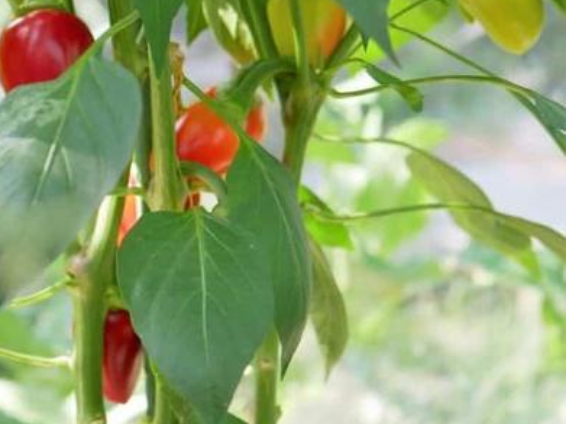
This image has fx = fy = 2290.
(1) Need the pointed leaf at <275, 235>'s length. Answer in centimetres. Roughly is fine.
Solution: around 8 cm
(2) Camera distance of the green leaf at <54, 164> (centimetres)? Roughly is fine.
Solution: around 77 cm
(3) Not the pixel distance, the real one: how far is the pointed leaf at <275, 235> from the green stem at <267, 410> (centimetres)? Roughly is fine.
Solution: around 16 cm
